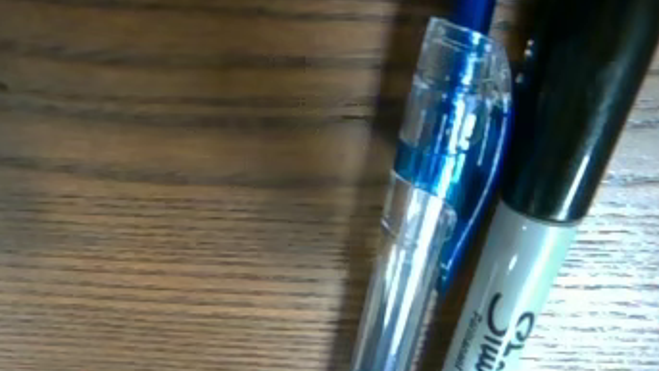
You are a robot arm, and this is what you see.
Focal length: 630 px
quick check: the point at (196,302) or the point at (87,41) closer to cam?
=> Closer: the point at (87,41)
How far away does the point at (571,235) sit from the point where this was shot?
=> 10 cm or so.
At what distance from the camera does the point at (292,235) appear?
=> Roughly 11 cm from the viewpoint.
